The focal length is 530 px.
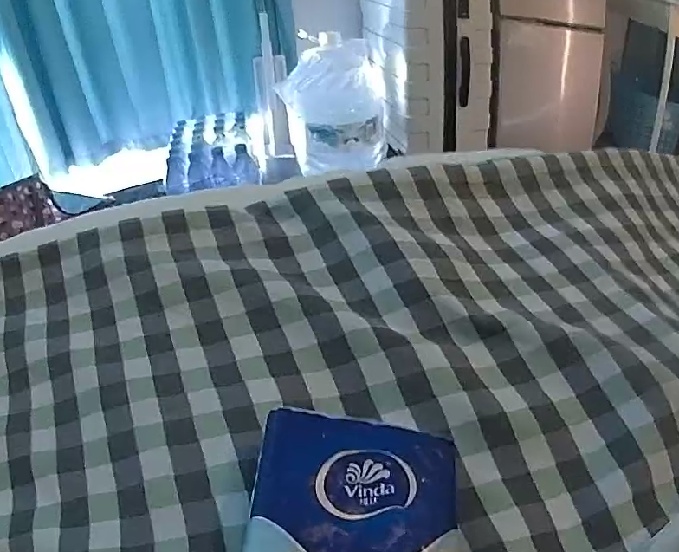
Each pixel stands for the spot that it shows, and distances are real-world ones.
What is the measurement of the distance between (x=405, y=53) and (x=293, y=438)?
143.3 centimetres

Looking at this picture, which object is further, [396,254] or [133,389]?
[396,254]

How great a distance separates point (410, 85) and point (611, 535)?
1.45 m

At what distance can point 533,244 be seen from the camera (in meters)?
0.22

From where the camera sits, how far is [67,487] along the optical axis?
0.14 meters

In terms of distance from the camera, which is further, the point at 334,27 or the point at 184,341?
the point at 334,27

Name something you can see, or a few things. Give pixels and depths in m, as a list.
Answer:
- checked bedspread (76,373): 0.169 m

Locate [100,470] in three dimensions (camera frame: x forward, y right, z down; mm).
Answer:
(141, -72, 56)

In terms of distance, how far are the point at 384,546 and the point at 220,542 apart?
0.04 meters

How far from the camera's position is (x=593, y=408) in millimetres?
157

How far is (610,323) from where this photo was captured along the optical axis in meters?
0.18

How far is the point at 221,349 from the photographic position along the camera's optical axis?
0.18 m

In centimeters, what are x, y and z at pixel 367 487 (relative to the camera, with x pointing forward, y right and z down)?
(12.0, 0.7, 5.0)

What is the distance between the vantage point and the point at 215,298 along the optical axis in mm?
192

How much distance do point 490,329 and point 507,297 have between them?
0.02 m

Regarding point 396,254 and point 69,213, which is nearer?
point 396,254

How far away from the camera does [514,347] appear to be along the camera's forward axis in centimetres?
17.6

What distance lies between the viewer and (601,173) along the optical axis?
25.8 cm
